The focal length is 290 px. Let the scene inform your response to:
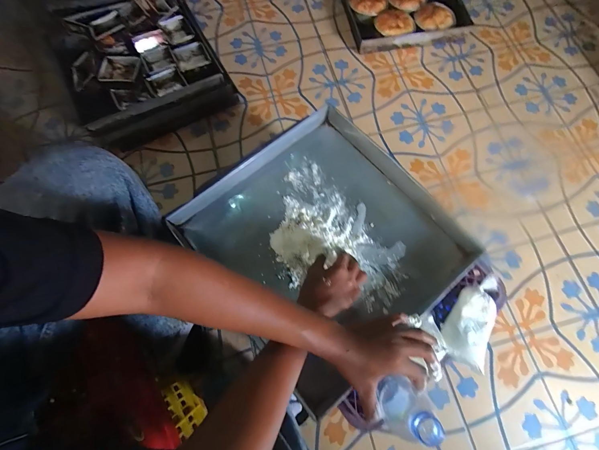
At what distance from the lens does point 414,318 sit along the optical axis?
0.451 m

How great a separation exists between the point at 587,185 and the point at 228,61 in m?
1.374

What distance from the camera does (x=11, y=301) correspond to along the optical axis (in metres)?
0.219

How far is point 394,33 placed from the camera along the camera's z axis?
43.66 inches

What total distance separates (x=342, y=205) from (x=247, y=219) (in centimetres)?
21.4

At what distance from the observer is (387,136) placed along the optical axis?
1.037 metres

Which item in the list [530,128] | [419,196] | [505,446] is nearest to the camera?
[419,196]

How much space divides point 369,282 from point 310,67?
0.917 metres

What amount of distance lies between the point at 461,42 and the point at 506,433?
4.443 ft

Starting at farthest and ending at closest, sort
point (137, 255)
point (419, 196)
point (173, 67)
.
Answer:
point (173, 67)
point (419, 196)
point (137, 255)

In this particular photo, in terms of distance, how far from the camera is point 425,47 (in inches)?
44.96

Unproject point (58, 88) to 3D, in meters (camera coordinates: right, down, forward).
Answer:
(-0.917, -0.518, 1.088)

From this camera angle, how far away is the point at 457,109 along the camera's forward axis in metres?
1.086

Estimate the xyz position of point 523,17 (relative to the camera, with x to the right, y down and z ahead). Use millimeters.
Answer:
(942, -873, 1200)

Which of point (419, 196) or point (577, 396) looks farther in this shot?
point (577, 396)

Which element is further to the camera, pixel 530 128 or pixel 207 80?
pixel 530 128

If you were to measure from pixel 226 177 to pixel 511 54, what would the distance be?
1301 mm

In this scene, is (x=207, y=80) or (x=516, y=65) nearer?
(x=207, y=80)

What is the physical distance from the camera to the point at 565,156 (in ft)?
3.345

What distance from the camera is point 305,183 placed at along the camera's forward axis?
660 millimetres

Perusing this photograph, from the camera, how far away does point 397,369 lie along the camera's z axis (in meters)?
0.377

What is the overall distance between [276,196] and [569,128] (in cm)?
116.6

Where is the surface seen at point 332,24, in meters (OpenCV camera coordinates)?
(0.135, -0.827, 1.180)
